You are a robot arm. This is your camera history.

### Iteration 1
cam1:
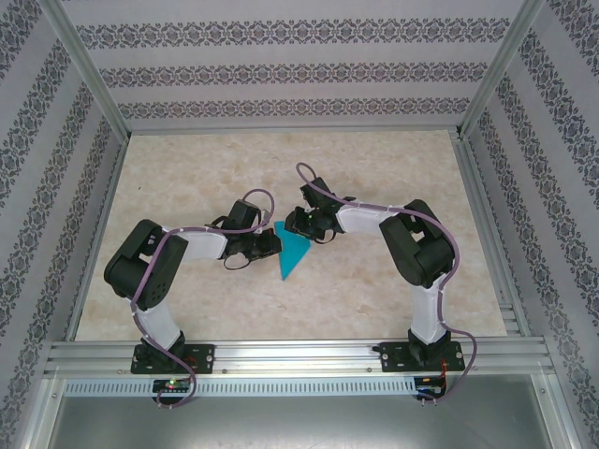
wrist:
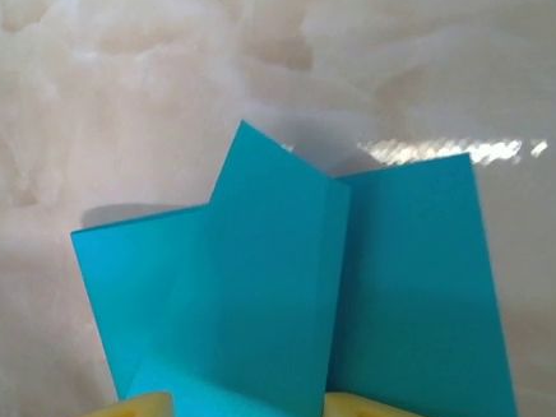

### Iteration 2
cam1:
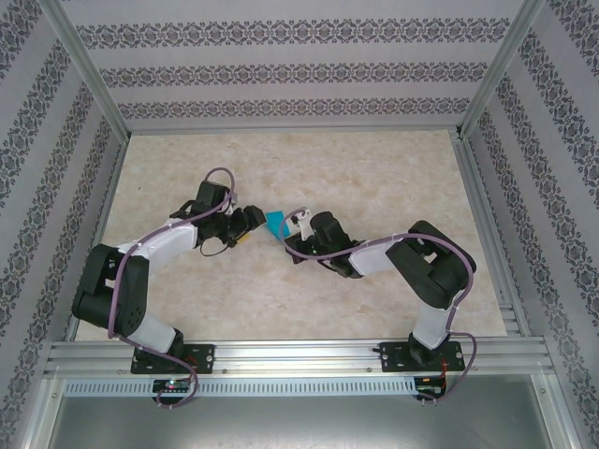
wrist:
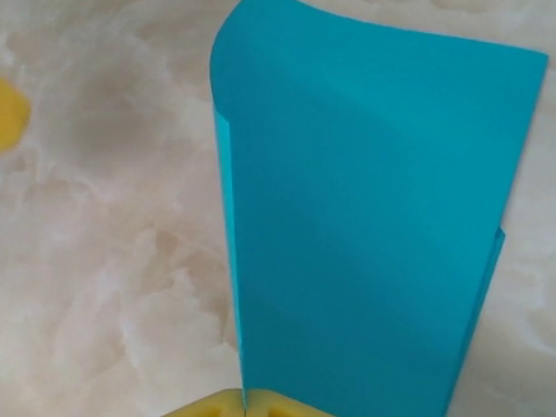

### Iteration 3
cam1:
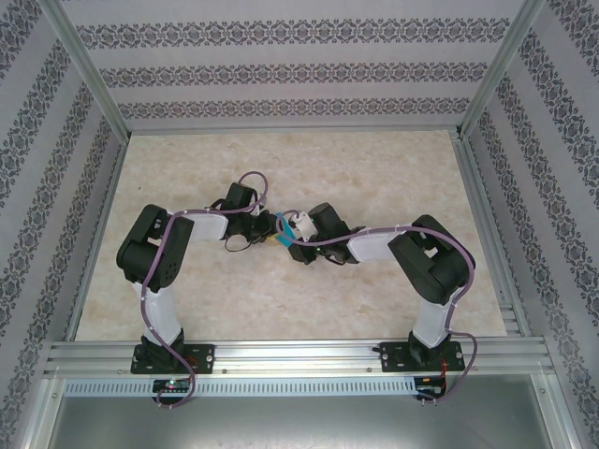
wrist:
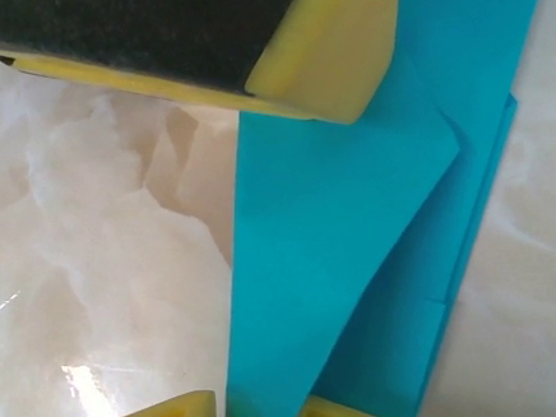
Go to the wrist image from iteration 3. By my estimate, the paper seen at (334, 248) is 10 cm from the camera.
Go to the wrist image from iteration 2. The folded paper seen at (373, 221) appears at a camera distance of 14 cm.
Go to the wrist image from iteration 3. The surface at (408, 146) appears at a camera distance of 10 cm.
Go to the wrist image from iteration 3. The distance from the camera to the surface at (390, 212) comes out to 10 cm.
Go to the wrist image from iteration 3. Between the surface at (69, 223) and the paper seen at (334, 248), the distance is 6 cm.
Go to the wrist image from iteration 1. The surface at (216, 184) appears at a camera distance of 9 cm.
